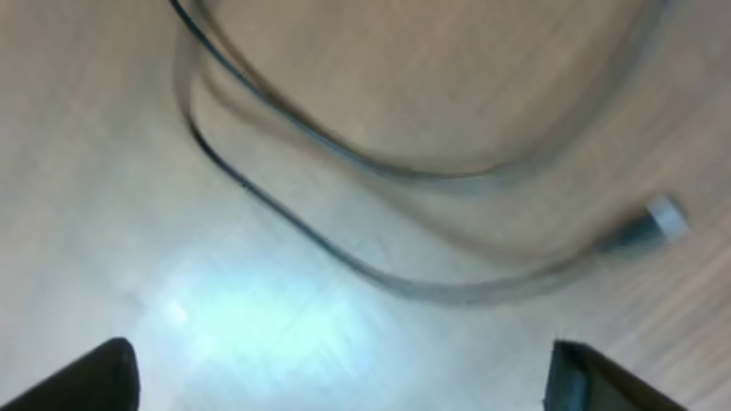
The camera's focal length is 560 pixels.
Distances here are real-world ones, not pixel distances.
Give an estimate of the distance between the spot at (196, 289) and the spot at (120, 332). Estimated: 0.065 m.
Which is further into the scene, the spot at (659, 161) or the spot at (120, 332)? The more distant is the spot at (120, 332).
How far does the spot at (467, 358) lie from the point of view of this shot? Estimated at 0.232 m.
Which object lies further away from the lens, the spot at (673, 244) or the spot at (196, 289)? I'd go with the spot at (196, 289).
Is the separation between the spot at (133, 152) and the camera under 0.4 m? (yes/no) Yes.
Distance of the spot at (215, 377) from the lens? Close to 0.289 m.
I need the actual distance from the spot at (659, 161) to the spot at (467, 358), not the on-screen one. About 0.105 m apart.
